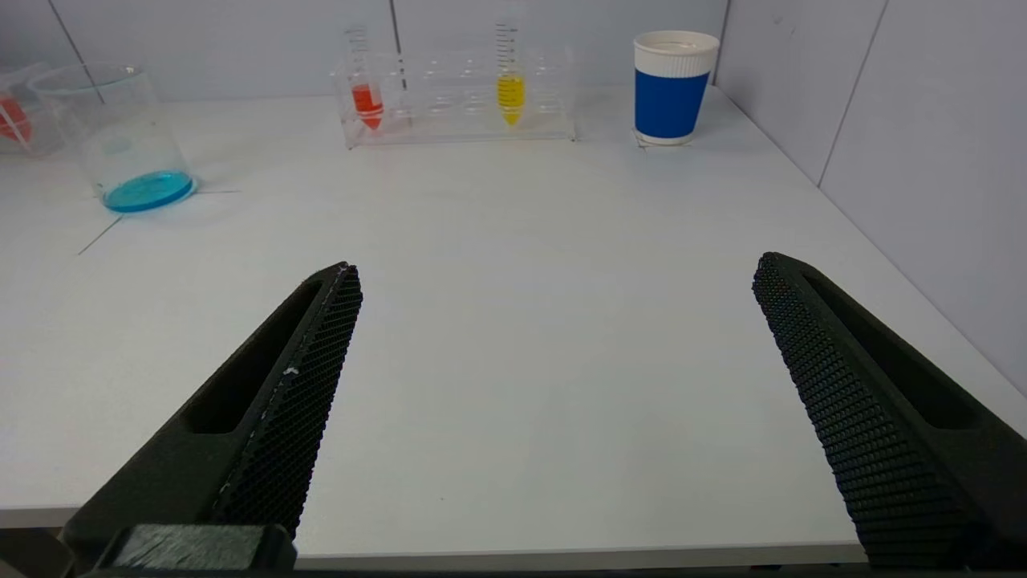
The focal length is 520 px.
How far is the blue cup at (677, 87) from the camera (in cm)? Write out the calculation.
True size ~ 6.2 cm
Opposite edges: (635, 87), (704, 87)
Size in the image = 704 - 635 = 69 px
Distance from the camera = focal length * true size / size in the image = 520 * 6.2 / 69 = 46.7 cm
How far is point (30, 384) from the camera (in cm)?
28.5
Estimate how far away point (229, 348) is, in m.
0.302
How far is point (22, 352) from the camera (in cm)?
30.6
